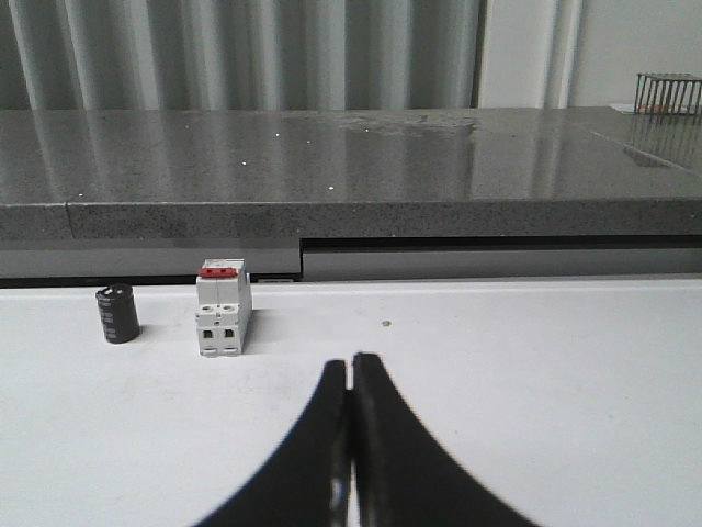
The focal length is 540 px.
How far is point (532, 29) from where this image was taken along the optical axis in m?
0.999

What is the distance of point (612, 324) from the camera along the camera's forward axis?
1.675ft

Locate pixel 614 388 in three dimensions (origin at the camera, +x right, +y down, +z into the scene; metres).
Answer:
(0.209, 0.107, 0.425)

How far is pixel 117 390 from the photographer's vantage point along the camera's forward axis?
16.54 inches

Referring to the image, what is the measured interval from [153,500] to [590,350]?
1.190 feet

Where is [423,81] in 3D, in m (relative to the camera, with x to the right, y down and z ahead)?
(0.145, -0.319, 1.024)

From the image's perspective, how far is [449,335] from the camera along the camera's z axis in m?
0.492

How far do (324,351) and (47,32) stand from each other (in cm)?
88.5

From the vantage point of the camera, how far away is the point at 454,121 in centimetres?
93.9

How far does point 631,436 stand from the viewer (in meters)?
0.377

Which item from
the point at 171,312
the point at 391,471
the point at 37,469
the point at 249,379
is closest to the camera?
the point at 391,471

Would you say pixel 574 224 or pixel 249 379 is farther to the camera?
pixel 574 224

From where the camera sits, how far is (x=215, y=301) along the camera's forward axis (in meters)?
0.460

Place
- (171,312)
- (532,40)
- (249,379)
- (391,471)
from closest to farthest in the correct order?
(391,471)
(249,379)
(171,312)
(532,40)

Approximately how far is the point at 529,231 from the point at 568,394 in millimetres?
196

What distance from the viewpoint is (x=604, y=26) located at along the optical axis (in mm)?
1013

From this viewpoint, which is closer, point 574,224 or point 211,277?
point 211,277

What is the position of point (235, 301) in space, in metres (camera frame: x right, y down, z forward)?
(-0.096, 0.043, 0.462)

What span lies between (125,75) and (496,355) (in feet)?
2.915

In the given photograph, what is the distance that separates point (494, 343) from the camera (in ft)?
1.578

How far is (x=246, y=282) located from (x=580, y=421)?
0.972 feet

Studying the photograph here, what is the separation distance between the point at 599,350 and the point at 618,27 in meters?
0.793

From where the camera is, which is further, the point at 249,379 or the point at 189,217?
the point at 189,217
